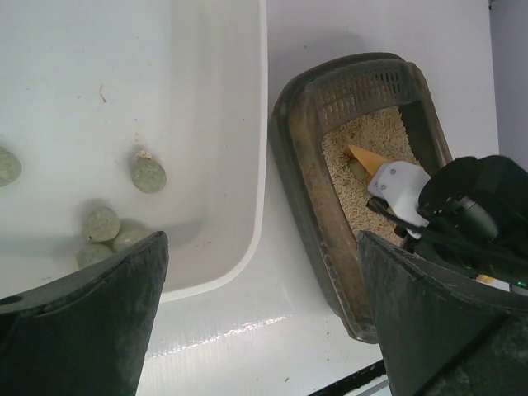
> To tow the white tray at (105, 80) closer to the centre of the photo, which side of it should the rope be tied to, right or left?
right
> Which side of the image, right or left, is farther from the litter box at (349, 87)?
left
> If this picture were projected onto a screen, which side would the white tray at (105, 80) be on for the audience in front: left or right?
left
